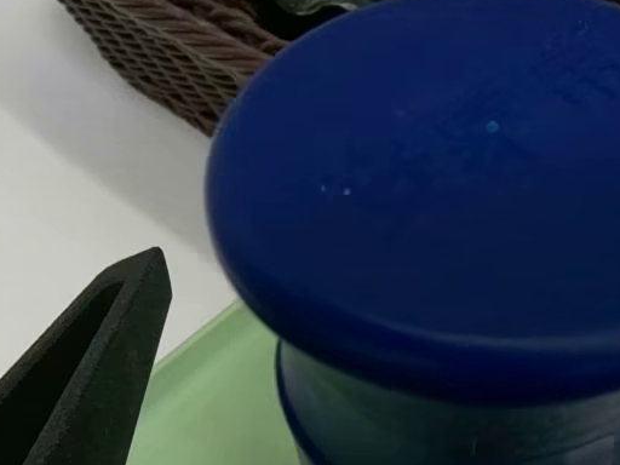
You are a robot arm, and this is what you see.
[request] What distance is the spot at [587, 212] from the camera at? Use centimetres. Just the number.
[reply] 6.0
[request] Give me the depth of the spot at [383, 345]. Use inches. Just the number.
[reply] 2.2
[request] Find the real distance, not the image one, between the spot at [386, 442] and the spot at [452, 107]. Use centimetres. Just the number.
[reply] 3.1
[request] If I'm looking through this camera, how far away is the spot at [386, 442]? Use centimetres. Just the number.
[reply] 7.2
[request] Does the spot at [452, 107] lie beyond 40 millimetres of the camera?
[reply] yes
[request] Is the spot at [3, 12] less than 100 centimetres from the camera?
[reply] yes
